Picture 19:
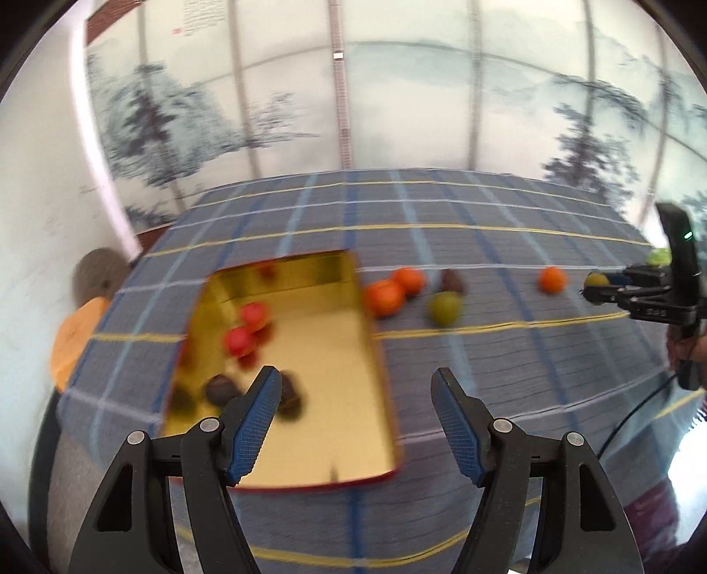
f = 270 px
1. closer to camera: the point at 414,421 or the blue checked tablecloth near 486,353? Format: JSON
{"result": "point at 414,421"}
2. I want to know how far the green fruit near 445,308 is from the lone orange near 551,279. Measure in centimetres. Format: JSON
{"result_cm": 17.3}
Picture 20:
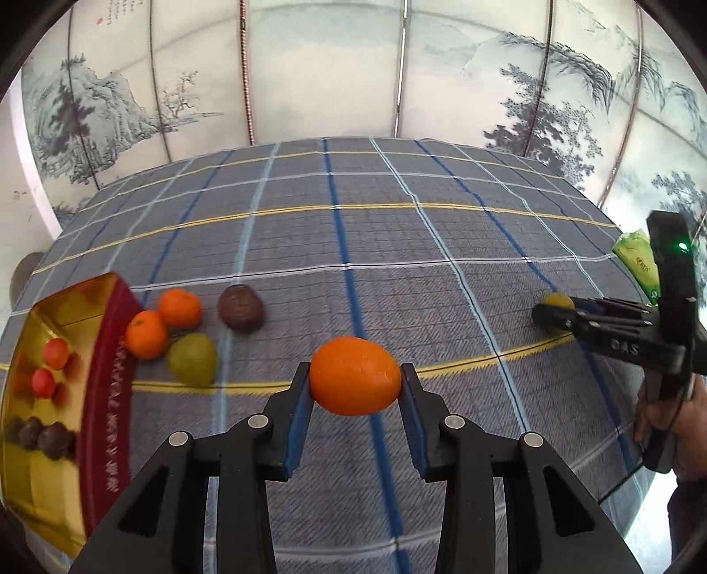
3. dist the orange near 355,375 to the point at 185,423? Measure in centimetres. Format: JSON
{"result_cm": 13.4}
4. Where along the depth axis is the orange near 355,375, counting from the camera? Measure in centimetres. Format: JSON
{"result_cm": 10.0}
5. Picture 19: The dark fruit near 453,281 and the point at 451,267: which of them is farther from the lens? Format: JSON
{"result": "point at 451,267"}
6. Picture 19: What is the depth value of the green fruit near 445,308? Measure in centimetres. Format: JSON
{"result_cm": 25.8}
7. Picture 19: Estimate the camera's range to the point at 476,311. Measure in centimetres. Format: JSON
{"result_cm": 28.8}
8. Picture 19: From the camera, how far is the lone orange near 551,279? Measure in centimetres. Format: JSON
{"result_cm": 28.7}
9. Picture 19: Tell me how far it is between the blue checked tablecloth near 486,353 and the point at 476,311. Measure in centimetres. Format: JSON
{"result_cm": 5.8}
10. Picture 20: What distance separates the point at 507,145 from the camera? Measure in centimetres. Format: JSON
{"result_cm": 76.0}
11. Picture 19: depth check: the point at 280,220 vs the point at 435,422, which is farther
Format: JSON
{"result": "point at 280,220"}
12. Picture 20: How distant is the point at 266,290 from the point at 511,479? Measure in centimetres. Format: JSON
{"result_cm": 21.6}
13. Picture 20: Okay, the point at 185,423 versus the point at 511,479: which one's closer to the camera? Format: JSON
{"result": "point at 511,479"}
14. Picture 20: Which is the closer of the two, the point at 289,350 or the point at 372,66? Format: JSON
{"result": "point at 289,350"}
